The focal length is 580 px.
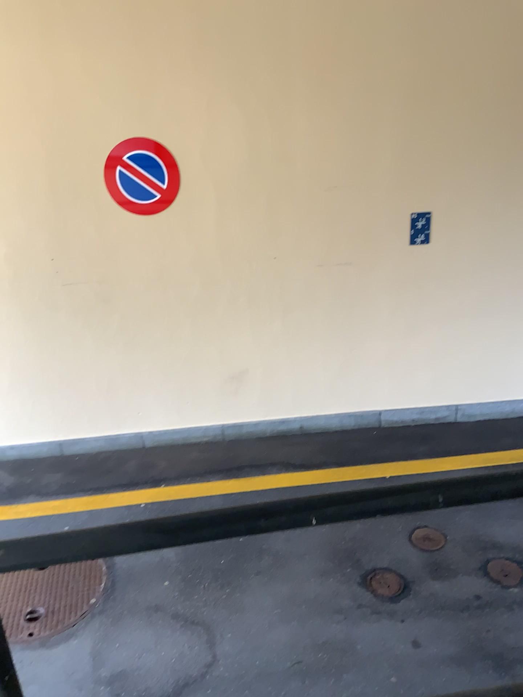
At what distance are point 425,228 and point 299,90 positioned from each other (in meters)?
1.29

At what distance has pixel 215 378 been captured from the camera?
175 inches

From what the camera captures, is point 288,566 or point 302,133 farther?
point 302,133

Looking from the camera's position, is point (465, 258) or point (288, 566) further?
point (465, 258)

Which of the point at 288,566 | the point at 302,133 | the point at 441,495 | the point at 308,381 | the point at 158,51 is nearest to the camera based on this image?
the point at 441,495

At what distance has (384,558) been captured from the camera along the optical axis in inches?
129

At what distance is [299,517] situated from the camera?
0.80 m

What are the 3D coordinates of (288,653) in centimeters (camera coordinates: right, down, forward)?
(13, 146, 270)

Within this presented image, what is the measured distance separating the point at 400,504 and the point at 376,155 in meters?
3.52

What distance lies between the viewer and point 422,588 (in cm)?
306

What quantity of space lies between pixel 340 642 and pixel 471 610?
698 mm

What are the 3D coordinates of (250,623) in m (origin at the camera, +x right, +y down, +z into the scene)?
(-0.05, 1.41, 2.89)

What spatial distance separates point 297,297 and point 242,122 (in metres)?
1.26

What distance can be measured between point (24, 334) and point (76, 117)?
5.17ft

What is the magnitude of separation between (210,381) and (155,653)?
2057mm

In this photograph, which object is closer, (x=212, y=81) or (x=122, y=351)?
(x=212, y=81)

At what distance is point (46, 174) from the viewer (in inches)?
151

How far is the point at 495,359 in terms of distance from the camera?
4512 millimetres

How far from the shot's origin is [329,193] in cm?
400

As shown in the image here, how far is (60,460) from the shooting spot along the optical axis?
4.36 metres

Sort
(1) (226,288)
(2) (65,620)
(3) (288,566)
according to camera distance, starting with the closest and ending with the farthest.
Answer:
1. (2) (65,620)
2. (3) (288,566)
3. (1) (226,288)

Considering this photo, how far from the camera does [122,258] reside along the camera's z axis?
13.3 ft

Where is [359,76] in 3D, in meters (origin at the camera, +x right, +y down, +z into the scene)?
(0.64, -1.70, 3.74)
